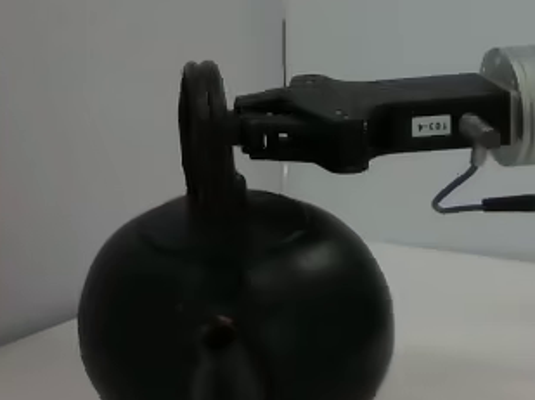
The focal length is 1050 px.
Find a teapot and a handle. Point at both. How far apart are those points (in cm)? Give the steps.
Teapot: pixel (234, 343), depth ≈ 40.7 cm
Handle: pixel (198, 125), depth ≈ 44.9 cm
Gap across the image ≈ 8.2 cm
Depth gap = 44.9 - 40.7 = 4.2 cm
Total distance = √(gap across the image² + depth gap²) = √(8.2² + 4.2²) = 9.2 cm
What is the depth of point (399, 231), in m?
0.936
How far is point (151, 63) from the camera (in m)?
0.811
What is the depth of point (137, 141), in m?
0.800
